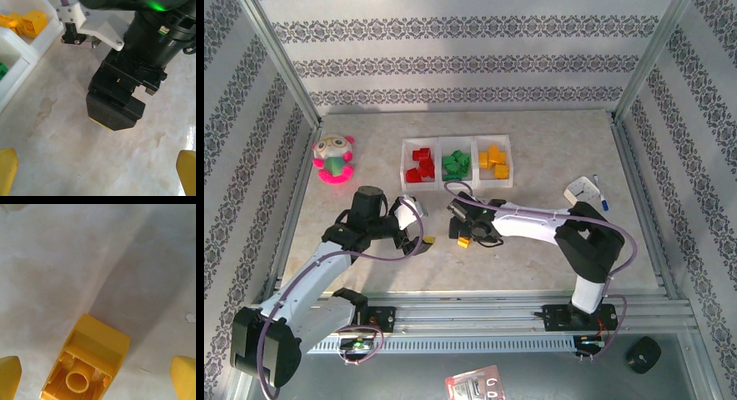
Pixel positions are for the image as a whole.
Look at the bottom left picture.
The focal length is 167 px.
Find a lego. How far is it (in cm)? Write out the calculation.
Location: (86, 363)
Opposite edges: (59, 354), (112, 380)
Apparent span = √((112 - 59)² + (380 - 354)²) = 59 px
True span ≈ 3.1 cm
Distance = focal length × true span / apparent span = 167 × 3.1 / 59 = 8.8 cm
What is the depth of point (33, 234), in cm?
10.5
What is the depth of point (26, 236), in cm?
10.6
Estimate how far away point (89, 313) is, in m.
0.107
